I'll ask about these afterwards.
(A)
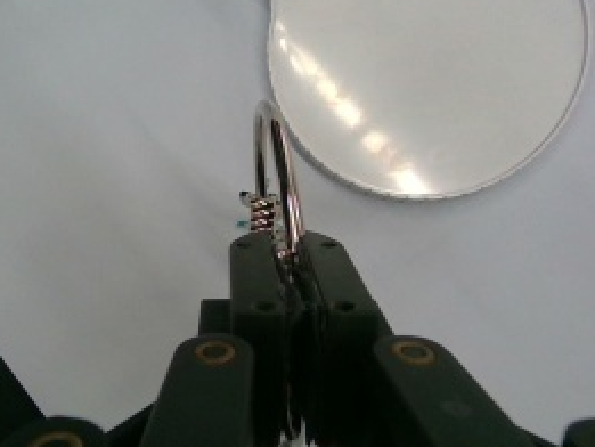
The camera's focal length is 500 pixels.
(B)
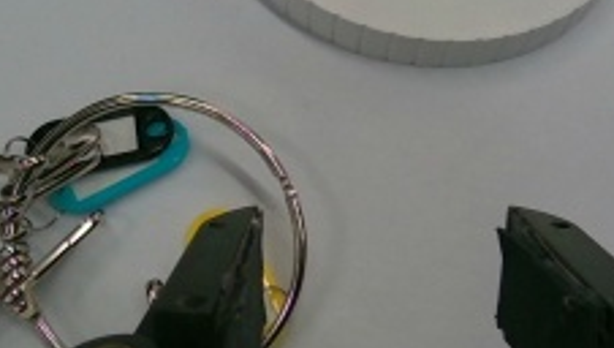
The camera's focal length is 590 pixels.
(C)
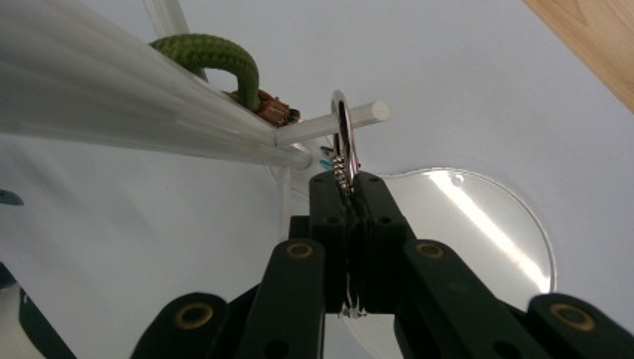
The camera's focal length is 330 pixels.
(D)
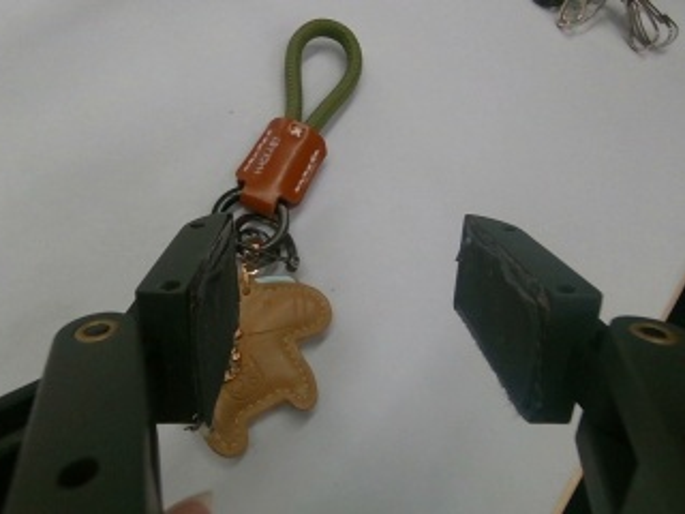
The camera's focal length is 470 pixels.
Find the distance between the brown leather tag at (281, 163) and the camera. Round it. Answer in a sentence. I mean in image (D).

It's roughly 17 cm from the lens.

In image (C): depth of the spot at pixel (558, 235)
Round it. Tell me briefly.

Estimated at 25 cm.

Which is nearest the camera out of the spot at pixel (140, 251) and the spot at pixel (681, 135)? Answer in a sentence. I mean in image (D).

That would be the spot at pixel (140, 251).

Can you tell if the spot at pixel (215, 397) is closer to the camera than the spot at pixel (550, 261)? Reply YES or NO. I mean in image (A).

YES

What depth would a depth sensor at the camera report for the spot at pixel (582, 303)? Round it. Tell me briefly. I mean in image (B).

Roughly 7 cm.

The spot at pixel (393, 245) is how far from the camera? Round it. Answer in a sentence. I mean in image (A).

The camera is 29 cm from the spot at pixel (393, 245).

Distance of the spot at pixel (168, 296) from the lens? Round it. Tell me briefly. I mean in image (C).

Somewhere near 30 cm.

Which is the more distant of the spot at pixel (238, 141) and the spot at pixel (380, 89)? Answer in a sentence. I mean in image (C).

The spot at pixel (380, 89) is further.

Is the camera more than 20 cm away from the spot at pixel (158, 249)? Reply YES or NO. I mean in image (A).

YES

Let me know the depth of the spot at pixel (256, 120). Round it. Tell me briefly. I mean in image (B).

Around 21 cm.

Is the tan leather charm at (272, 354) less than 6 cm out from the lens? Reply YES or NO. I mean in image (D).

NO

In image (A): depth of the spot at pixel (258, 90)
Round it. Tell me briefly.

29 cm.

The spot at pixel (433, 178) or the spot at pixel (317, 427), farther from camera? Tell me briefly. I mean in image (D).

The spot at pixel (433, 178), I'd say.

